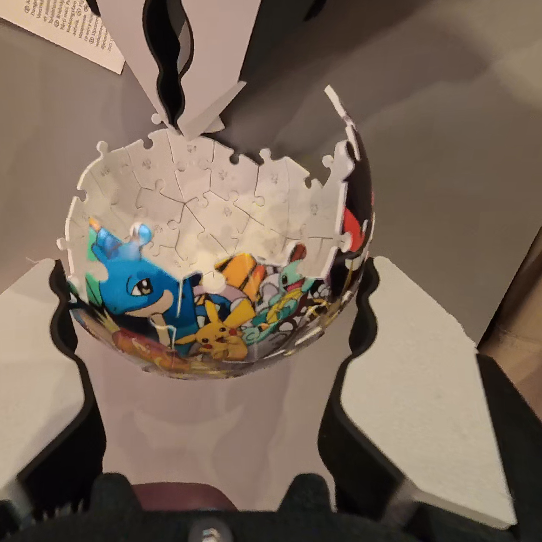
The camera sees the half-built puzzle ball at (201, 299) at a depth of 3.6 inches.
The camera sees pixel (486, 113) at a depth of 8.0 inches.
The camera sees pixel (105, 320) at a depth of 3.8 inches.
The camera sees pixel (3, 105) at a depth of 7.5 inches.
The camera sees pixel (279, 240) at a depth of 7.9 inches.
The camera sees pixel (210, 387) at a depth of 10.2 inches.
